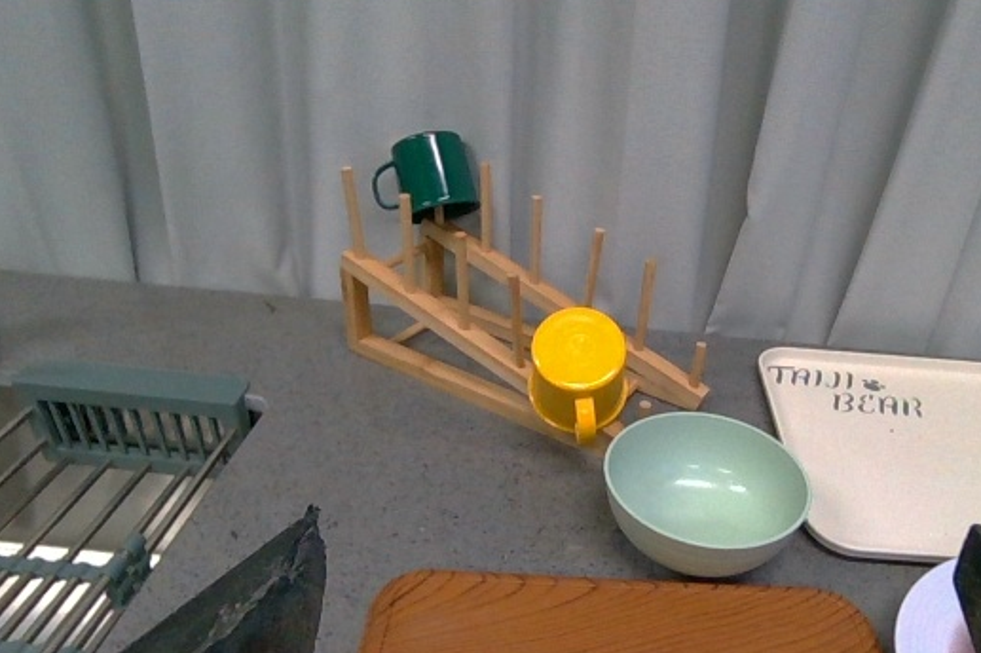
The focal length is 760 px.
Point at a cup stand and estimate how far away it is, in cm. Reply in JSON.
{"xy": [499, 348], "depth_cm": 62.3}
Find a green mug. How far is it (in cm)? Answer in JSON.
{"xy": [427, 160], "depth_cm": 67.3}
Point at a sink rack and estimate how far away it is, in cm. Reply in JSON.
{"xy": [112, 448], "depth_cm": 66.2}
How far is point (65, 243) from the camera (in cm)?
78.6
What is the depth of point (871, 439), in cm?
64.3
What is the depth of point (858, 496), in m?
0.578
